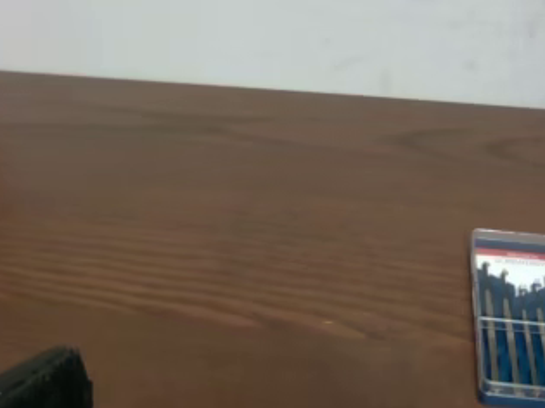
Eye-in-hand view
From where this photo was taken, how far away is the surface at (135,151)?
53.6 centimeters from the camera.
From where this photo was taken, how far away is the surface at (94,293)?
37.7 centimeters from the camera.
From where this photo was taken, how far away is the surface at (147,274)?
38.9 centimeters from the camera.
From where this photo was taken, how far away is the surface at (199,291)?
36.9 centimeters from the camera.
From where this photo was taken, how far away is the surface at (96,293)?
37.7 centimeters from the camera.
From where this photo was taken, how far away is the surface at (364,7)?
55.1 centimeters from the camera.
